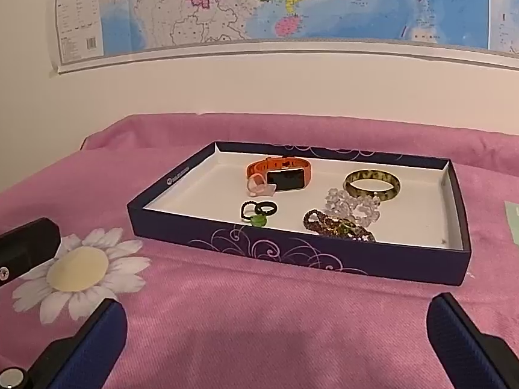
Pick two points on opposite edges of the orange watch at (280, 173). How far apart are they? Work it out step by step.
Physical size ≈ 7.4 cm
Opposite edges: (246, 175), (310, 173)
Apparent size = sqrt((310 - 246)^2 + (175 - 173)^2) = 64 px
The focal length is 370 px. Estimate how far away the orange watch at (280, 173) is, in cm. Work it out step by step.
Depth = focal length * physical size / apparent size = 370 * 7.4 / 64 = 42.8 cm
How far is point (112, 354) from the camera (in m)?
0.093
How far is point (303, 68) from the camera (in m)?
0.503
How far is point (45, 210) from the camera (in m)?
0.396
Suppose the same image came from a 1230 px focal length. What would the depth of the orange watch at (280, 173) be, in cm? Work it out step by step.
Depth = focal length * physical size / apparent size = 1230 * 7.4 / 64 = 142.2 cm
